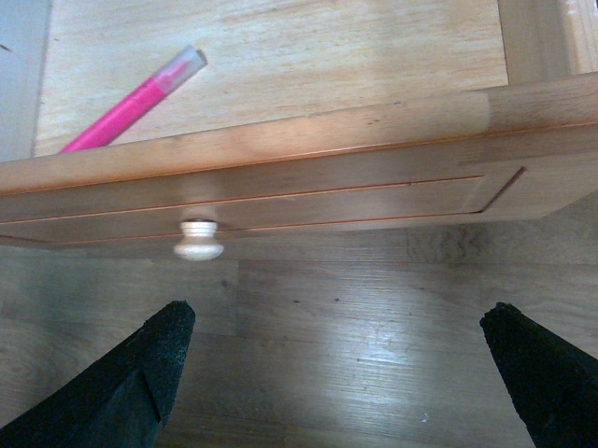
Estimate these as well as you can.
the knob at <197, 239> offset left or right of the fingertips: Left by 62 mm.
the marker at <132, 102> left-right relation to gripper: Left.
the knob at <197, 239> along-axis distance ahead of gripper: 91 mm.
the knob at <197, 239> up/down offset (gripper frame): Down by 33 mm.
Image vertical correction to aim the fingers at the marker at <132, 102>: Up.
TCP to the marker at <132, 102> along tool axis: 189 mm.
